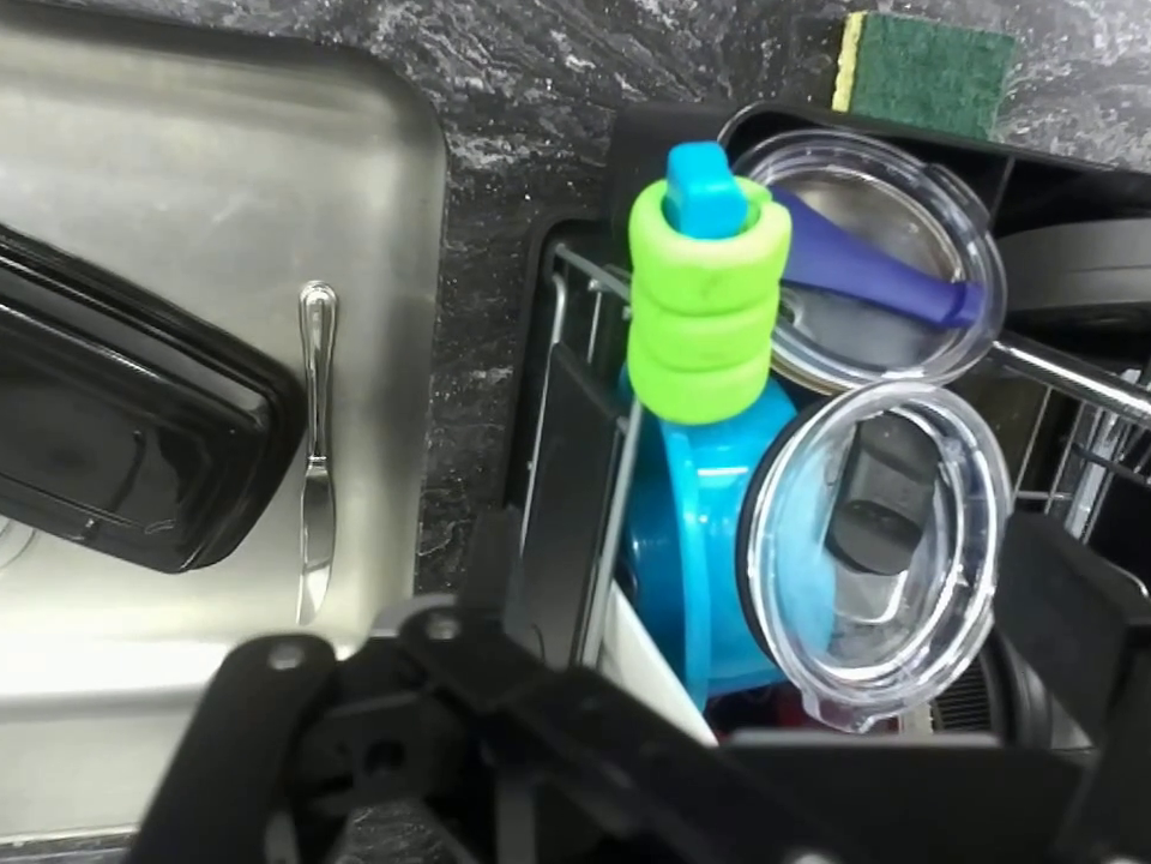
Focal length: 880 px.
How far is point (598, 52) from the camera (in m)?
0.38
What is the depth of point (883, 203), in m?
0.27
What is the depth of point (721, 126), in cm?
24.5
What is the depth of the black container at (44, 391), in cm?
48.9
